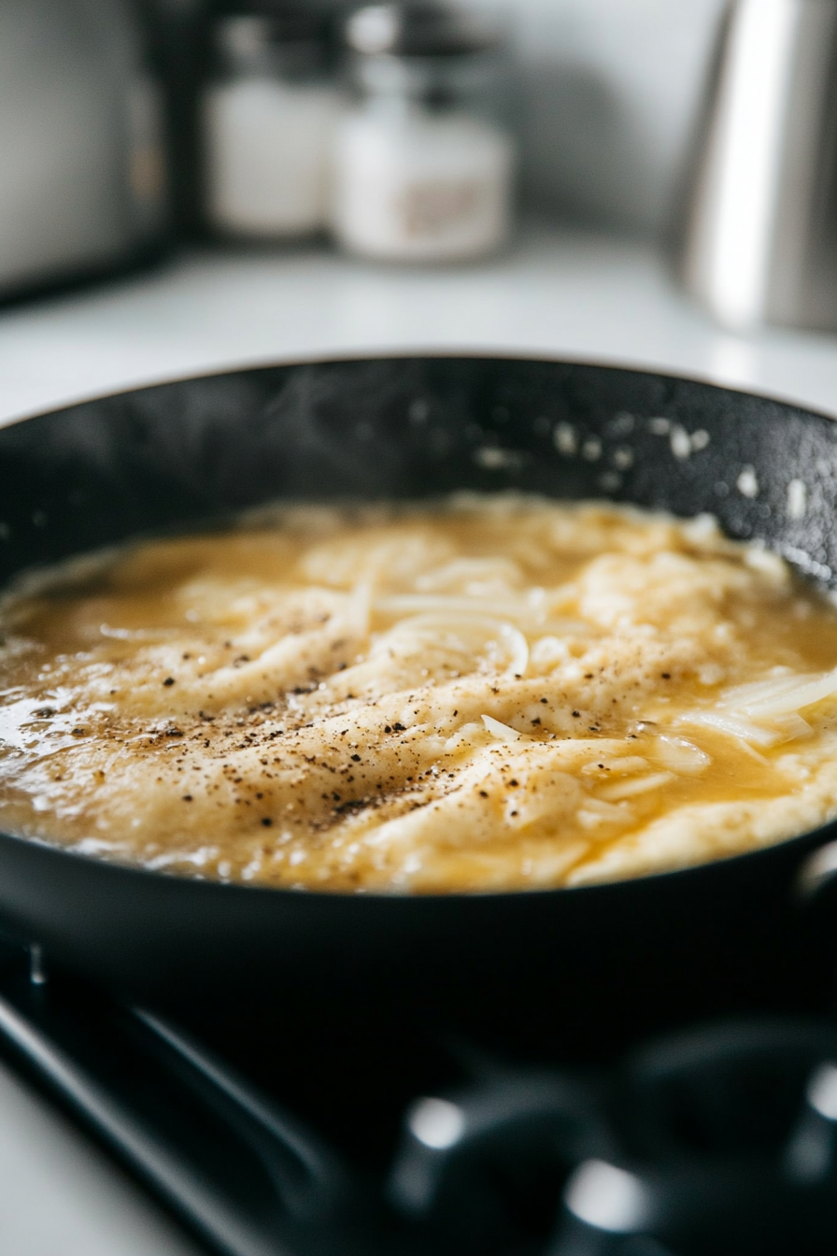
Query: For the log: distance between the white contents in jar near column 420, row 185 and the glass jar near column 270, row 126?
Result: approx 0.081 m
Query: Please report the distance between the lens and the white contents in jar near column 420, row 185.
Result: Somewhere near 0.936 m.
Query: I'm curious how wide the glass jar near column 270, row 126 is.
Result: I'd estimate 0.062 m.
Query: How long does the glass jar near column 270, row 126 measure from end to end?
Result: Probably 0.110 m.
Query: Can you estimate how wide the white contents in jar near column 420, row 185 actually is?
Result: Roughly 0.083 m.
